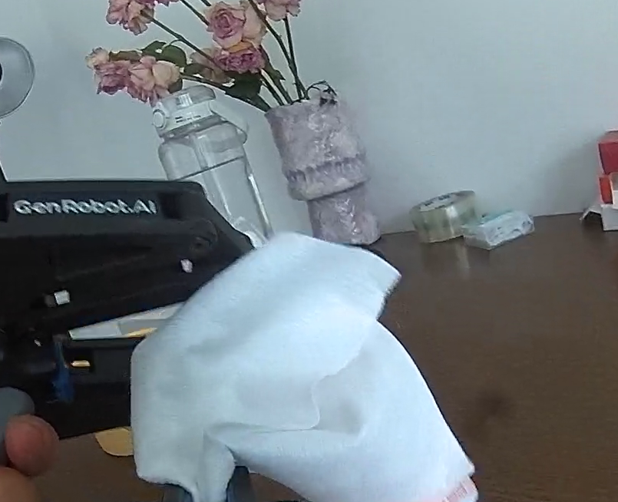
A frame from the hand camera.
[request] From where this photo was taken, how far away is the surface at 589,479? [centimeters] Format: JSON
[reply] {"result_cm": 24.2}
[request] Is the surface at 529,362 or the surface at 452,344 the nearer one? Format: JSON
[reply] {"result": "surface at 529,362"}
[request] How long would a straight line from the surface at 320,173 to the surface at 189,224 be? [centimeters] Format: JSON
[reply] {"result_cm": 66.6}
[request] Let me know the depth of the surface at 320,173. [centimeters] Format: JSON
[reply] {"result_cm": 78.6}
